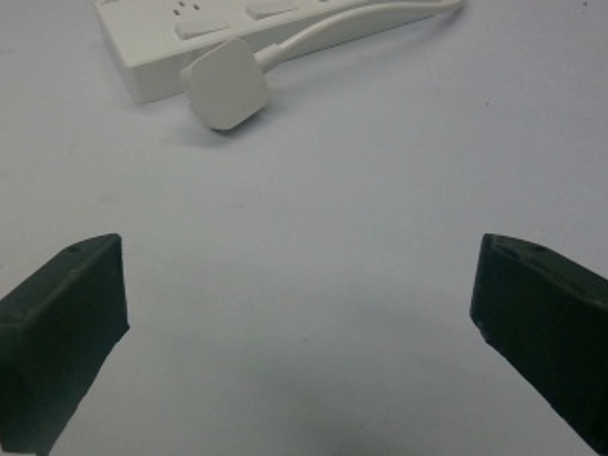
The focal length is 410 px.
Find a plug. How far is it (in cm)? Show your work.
Pixel: (225, 86)
Endpoints: (190, 104), (261, 68)
Apparent span = sqrt((261 - 190)^2 + (104 - 68)^2) = 80 px
Actual span ≈ 4.0 cm
Depth = focal length * actual span / apparent span = 410 * 4.0 / 80 = 20.5 cm
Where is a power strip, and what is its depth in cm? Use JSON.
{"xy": [160, 33], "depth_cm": 23.5}
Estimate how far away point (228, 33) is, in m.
0.23
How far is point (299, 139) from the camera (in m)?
0.21
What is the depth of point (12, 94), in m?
0.25
